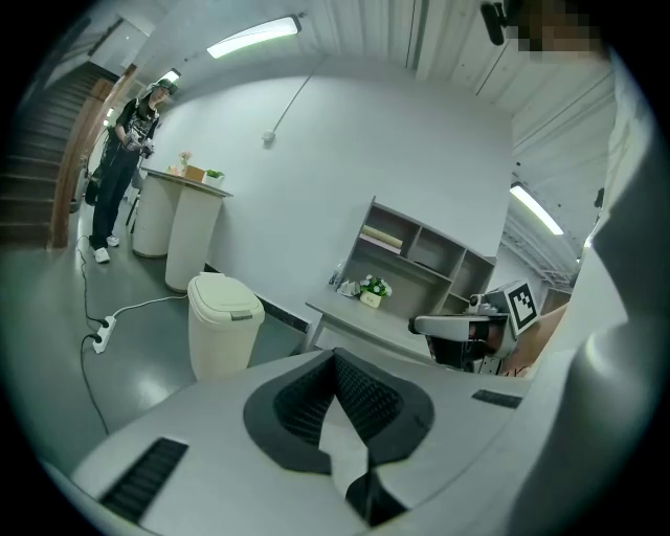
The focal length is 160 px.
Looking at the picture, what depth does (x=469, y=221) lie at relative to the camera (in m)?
0.911

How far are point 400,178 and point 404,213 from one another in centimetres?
25.5

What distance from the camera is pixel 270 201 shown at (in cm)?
114.2

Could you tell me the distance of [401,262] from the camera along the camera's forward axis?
101.2 centimetres

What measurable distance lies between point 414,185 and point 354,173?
42.8cm

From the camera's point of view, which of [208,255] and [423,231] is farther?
[208,255]

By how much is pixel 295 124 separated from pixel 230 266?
1.375 metres

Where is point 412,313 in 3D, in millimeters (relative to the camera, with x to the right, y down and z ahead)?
(540, 315, 1016)

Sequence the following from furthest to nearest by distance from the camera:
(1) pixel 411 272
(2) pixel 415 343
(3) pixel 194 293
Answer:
(1) pixel 411 272 → (2) pixel 415 343 → (3) pixel 194 293

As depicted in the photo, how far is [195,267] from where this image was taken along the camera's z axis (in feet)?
3.112

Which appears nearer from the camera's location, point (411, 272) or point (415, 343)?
point (415, 343)

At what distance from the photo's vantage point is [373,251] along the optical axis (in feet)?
3.391

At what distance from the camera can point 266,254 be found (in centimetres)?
117.6

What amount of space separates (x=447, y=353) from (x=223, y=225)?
1.667 metres

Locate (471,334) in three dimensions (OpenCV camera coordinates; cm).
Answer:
(17.6, 8.6, 15.8)

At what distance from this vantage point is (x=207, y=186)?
0.757 m

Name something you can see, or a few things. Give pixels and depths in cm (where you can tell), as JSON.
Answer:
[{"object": "bin", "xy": [221, 321], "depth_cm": 37.4}, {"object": "person", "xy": [123, 166]}]

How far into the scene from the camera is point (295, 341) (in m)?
1.042
